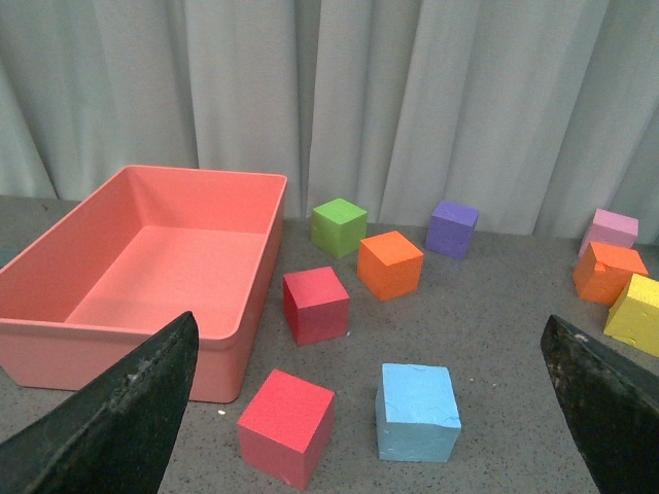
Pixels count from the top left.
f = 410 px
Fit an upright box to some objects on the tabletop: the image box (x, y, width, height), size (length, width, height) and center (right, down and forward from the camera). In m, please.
1. pink cube: [238, 369, 97, 121]; [0.063, 0.059, 0.058]; [-0.033, 0.156, 0.343] m
2. light blue cube: [376, 363, 85, 99]; [0.064, 0.058, 0.060]; [0.072, 0.150, 0.362] m
3. pink cube: [283, 267, 66, 79]; [0.064, 0.058, 0.060]; [-0.019, 0.072, 0.473] m

